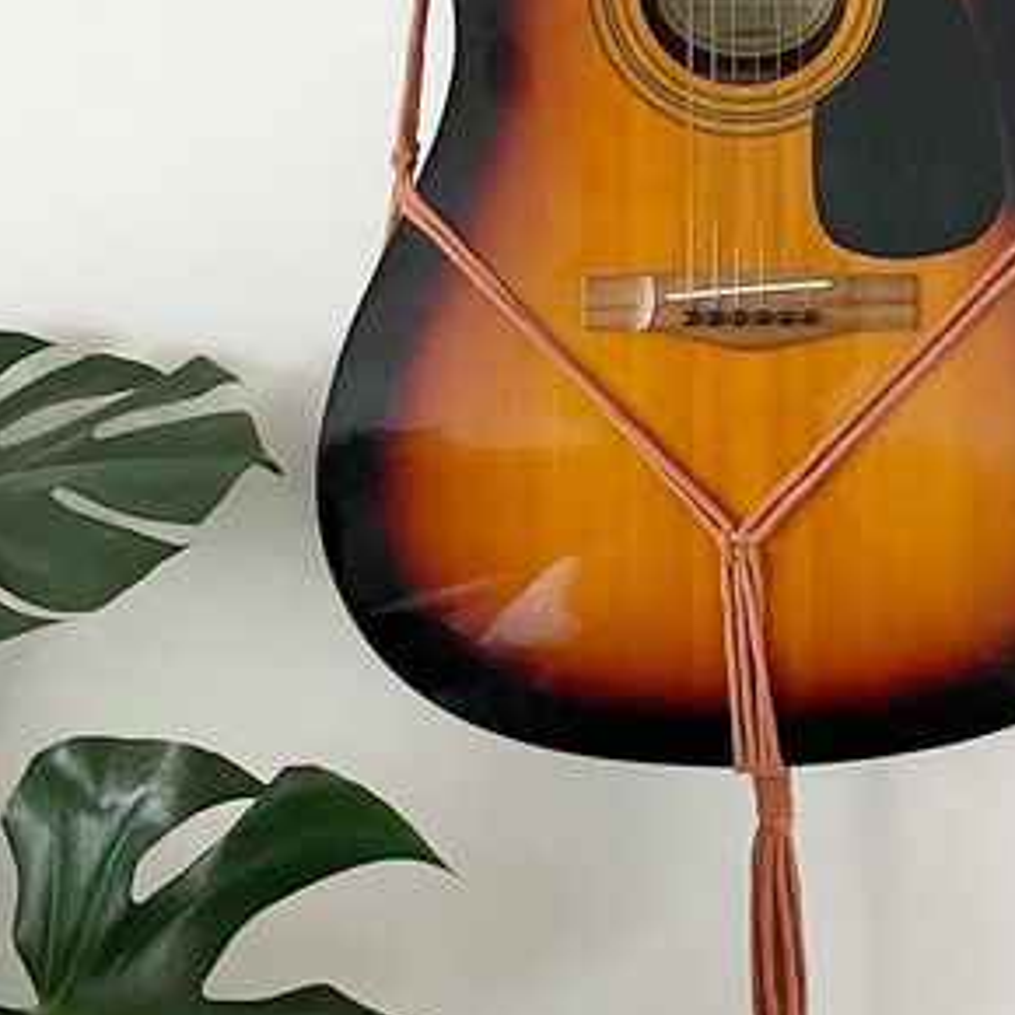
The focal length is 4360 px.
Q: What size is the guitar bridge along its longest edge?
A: 0.15 meters
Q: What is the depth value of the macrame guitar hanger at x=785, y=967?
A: 2.07 meters
